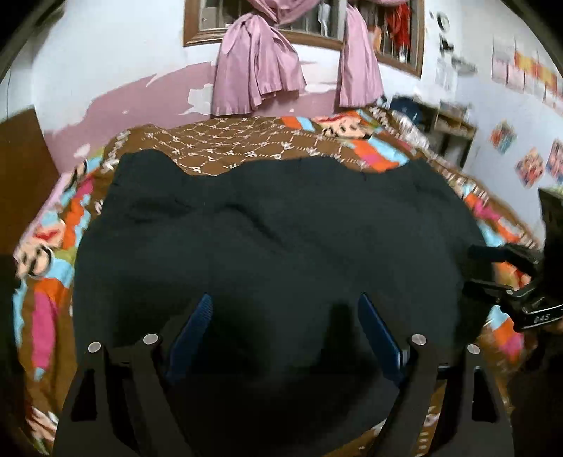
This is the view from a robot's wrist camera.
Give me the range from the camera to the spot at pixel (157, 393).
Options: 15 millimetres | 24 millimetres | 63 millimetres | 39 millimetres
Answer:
39 millimetres
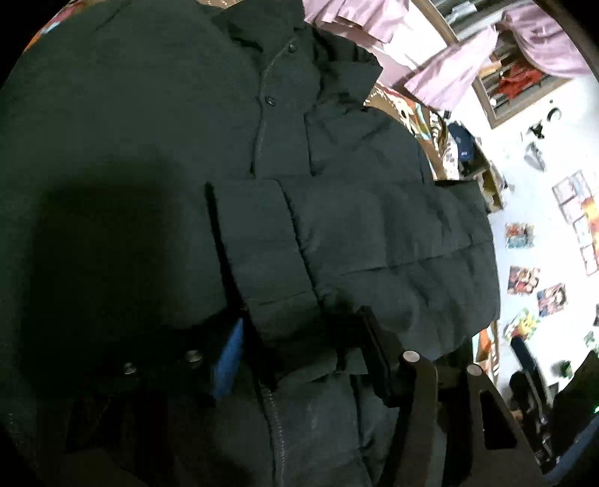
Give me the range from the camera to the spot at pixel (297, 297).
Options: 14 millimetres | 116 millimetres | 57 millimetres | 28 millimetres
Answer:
116 millimetres
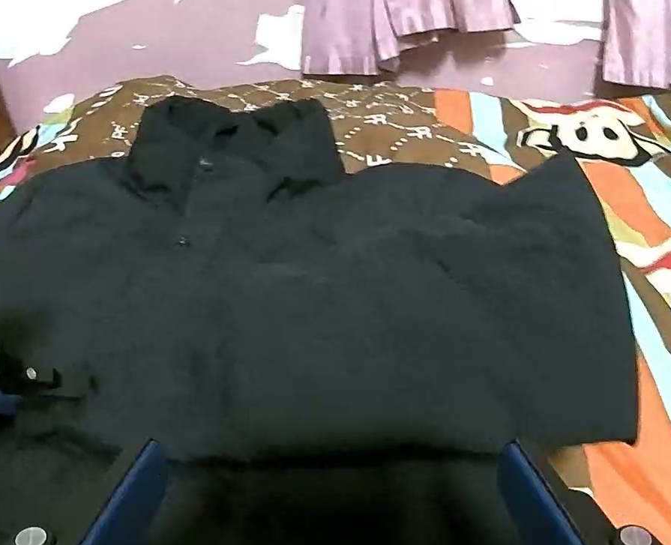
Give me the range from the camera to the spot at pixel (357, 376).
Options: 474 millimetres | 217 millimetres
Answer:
217 millimetres
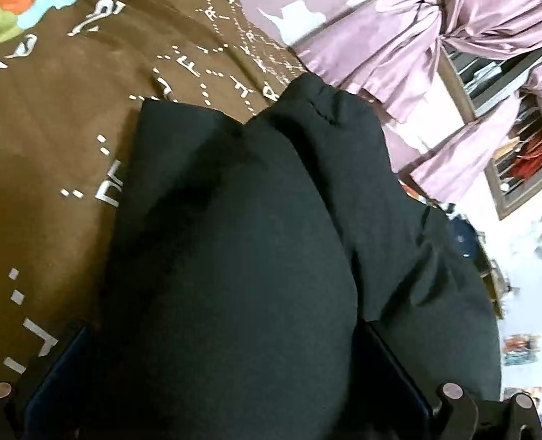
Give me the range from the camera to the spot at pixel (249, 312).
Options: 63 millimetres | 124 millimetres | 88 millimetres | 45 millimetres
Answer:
88 millimetres
